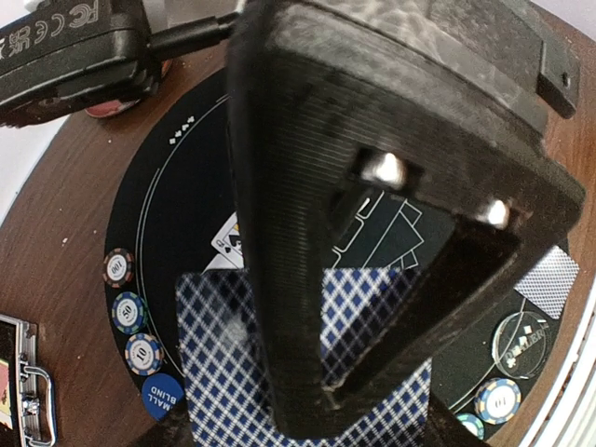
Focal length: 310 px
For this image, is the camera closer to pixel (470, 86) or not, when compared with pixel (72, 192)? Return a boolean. True
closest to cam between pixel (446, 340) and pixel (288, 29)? pixel (288, 29)
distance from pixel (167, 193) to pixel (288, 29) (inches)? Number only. 12.3
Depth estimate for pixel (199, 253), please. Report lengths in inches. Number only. 11.0
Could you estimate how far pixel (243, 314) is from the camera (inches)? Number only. 2.7
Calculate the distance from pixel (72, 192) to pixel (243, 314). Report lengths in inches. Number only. 15.5
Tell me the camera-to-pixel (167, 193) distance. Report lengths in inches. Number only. 11.9
